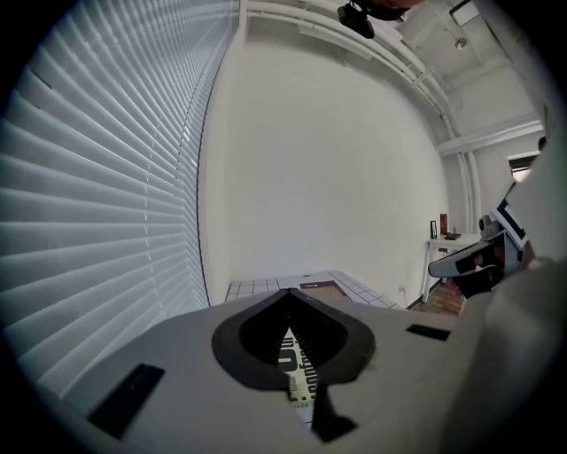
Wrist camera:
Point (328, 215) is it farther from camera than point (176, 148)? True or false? true
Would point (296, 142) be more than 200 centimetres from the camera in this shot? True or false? false
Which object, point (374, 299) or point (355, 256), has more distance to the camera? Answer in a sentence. My answer is point (355, 256).
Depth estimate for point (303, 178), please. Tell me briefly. Looks like 69.8 centimetres.
